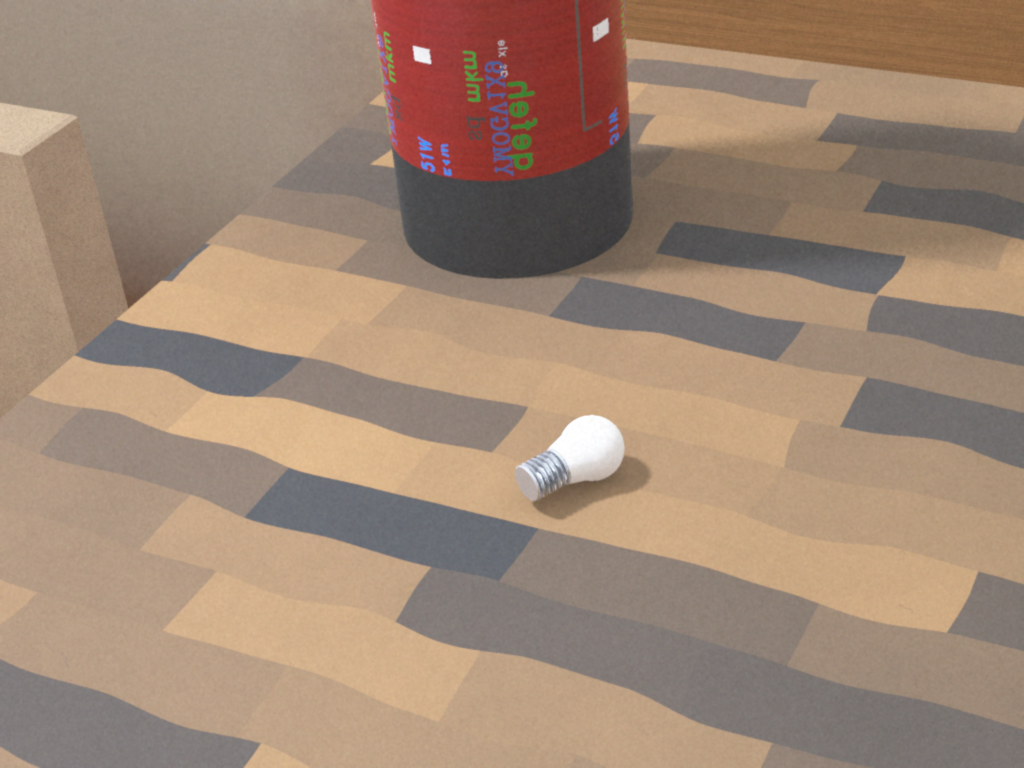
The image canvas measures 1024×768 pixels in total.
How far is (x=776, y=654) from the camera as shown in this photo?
1.389 feet

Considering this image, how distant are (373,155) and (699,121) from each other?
135mm

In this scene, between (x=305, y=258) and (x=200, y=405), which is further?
(x=305, y=258)

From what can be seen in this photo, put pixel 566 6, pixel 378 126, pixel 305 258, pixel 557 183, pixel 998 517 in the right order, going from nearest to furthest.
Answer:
pixel 998 517 → pixel 566 6 → pixel 557 183 → pixel 305 258 → pixel 378 126

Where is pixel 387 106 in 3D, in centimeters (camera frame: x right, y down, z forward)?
(-4.4, -9.9, 57.9)

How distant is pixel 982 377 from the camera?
513 mm

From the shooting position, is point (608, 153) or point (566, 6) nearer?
point (566, 6)

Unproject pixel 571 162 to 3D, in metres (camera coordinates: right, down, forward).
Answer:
(0.021, -0.077, 0.563)

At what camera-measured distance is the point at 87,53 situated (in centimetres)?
195.1

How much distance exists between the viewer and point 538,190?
22.21 inches

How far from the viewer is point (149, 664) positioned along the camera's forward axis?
44.0 centimetres

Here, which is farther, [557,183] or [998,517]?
[557,183]

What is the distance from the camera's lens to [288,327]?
570 millimetres

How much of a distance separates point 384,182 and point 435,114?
10.2 cm

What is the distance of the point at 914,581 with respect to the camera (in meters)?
0.44

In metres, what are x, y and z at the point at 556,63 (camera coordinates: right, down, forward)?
(0.015, -0.107, 0.540)

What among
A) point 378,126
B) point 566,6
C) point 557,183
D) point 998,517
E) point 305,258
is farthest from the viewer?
point 378,126

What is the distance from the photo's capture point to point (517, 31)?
1.736 feet

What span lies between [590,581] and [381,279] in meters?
0.18

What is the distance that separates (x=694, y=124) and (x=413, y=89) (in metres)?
0.16

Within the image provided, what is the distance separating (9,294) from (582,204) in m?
1.32

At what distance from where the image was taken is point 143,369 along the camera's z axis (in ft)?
1.82

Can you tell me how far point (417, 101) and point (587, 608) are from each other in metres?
0.20
